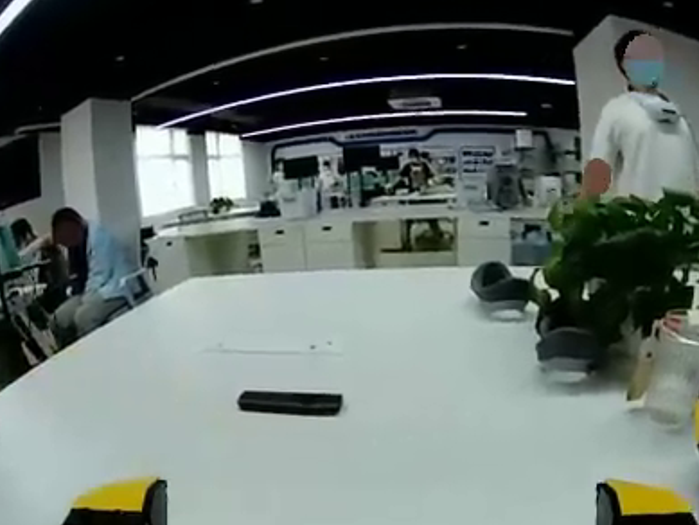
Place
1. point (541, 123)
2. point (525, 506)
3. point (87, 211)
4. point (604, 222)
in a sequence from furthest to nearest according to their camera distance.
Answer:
point (541, 123), point (87, 211), point (604, 222), point (525, 506)

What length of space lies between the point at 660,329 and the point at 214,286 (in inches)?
47.76

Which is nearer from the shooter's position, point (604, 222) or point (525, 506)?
point (525, 506)

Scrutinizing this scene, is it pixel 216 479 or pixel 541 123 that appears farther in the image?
pixel 541 123

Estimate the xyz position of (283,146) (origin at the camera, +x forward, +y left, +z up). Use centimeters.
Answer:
(604.1, 111.0, 193.2)

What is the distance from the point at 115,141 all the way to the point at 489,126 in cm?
488.9

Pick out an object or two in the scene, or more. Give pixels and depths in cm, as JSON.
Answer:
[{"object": "slim black plastic remote control", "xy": [290, 403], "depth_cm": 49.6}, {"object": "white table", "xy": [405, 477], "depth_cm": 34.8}]

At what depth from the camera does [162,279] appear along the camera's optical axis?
3414 mm

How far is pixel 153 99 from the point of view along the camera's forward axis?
14.678ft

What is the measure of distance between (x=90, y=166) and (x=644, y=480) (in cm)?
446.7

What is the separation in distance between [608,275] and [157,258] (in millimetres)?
3698

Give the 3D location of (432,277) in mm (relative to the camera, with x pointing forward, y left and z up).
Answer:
(1087, -239, -42)

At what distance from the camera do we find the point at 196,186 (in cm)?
557.6

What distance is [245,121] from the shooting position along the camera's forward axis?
586.2 cm

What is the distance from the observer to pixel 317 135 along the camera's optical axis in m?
5.867

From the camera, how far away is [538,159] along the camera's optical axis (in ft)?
14.544

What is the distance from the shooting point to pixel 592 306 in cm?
49.6

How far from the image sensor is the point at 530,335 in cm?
65.1
